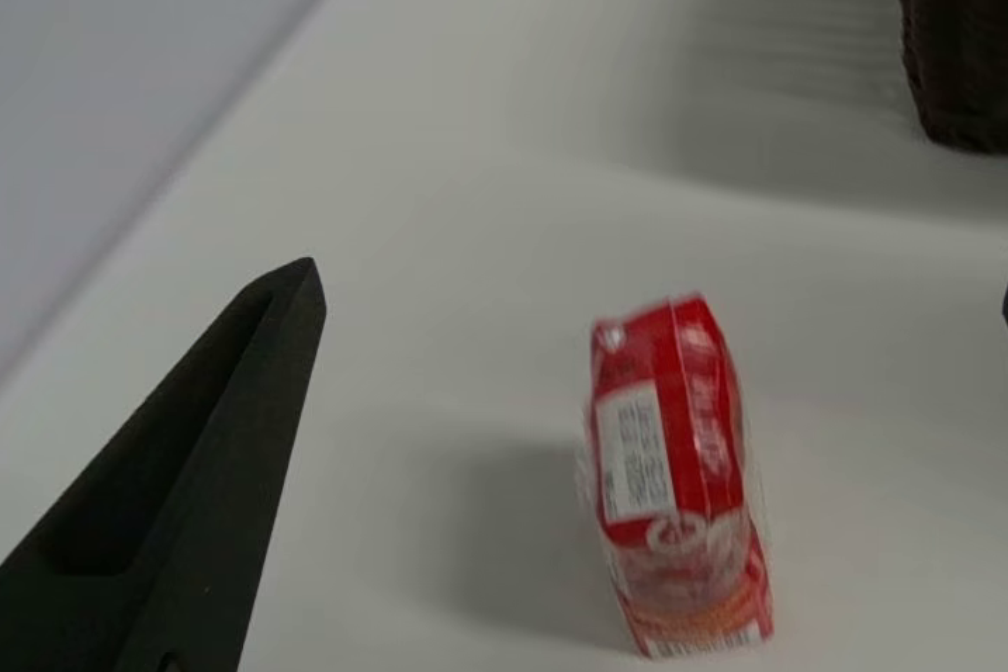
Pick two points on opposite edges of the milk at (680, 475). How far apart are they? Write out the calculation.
Actual span ≈ 3.0 cm
Endpoints: (592, 490), (746, 465)
Span in the image = √((746 - 592)² + (490 - 465)²) = 156 px
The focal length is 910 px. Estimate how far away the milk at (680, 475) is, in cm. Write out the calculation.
Depth = focal length × actual span / span in the image = 910 × 3.0 / 156 = 17.5 cm
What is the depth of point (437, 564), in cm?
25.9
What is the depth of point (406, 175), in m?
0.35
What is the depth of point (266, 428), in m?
0.10
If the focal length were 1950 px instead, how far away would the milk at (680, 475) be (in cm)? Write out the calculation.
Depth = focal length × actual span / span in the image = 1950 × 3.0 / 156 = 37.5 cm
